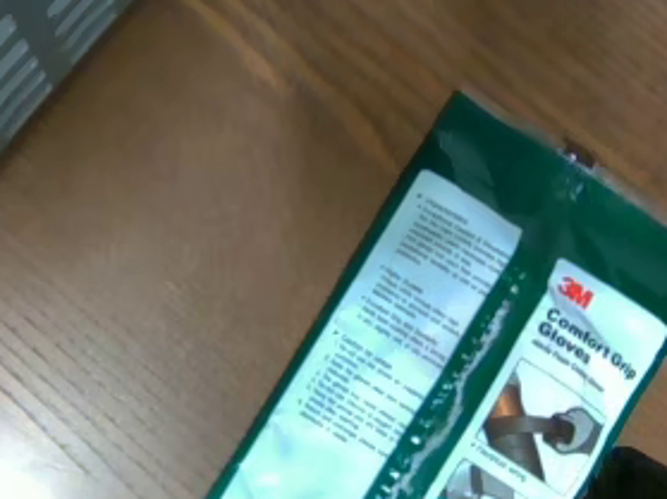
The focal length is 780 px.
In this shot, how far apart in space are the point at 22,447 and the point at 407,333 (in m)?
0.168

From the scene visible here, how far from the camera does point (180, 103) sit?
331 mm

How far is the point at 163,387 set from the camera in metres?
0.325

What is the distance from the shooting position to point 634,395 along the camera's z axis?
1.153 feet

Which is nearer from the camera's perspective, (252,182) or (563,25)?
(252,182)

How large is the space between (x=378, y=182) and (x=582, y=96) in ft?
0.335

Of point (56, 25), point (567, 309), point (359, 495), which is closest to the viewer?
point (56, 25)

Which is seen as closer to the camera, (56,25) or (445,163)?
(56,25)

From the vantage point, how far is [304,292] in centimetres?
33.6

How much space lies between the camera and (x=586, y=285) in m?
0.348

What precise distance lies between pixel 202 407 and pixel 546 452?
14.4 cm

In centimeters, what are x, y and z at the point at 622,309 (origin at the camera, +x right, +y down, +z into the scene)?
(12.3, 2.5, 35.1)

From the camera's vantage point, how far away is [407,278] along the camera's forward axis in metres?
0.336

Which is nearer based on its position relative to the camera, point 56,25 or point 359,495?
point 56,25

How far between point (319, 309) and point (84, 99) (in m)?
0.136

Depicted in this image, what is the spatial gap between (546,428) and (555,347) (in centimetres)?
3.4

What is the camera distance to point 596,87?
14.31 inches

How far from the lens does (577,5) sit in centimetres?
36.4

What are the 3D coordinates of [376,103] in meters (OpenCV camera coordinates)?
(0.018, -0.065, 0.346)

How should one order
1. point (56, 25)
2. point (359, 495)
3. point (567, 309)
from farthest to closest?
1. point (567, 309)
2. point (359, 495)
3. point (56, 25)

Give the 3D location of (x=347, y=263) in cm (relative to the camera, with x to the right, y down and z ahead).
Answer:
(0.5, 0.6, 34.0)

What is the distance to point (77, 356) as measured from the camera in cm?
31.9

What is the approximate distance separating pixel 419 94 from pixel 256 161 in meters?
0.079
